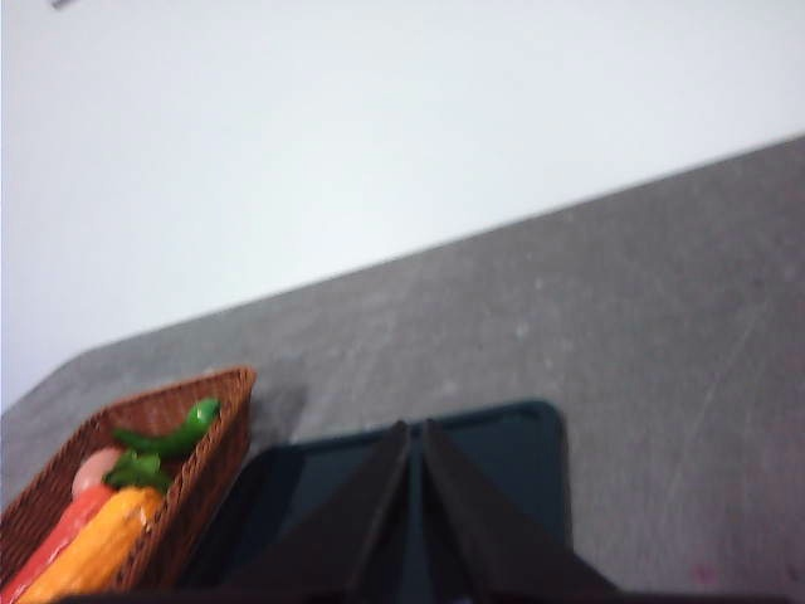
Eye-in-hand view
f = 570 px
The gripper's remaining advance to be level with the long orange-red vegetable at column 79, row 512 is 249mm.
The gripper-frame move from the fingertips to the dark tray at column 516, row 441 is 70mm right, 158mm down and 222mm forward.
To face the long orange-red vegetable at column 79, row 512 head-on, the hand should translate 259mm left and 242mm down.
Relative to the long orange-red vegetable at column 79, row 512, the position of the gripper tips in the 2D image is higher.
